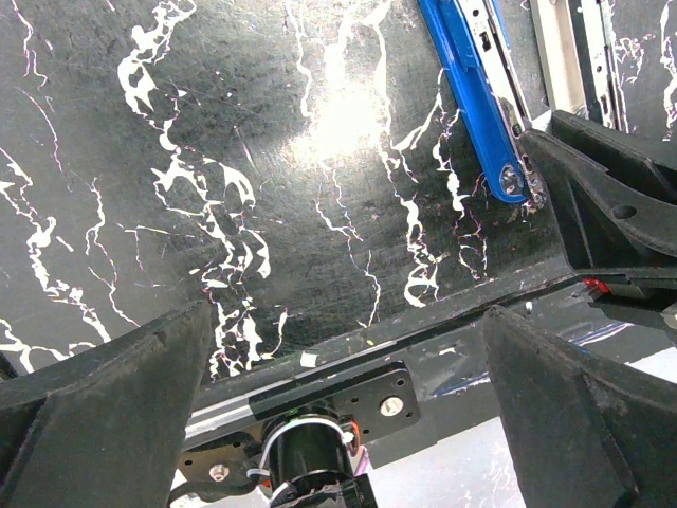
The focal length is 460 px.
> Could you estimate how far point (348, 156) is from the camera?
28.4 cm
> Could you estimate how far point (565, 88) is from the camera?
28.5 cm
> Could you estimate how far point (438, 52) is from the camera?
26.4 cm
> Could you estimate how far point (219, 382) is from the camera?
34.2 cm
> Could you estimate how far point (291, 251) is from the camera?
30.4 cm
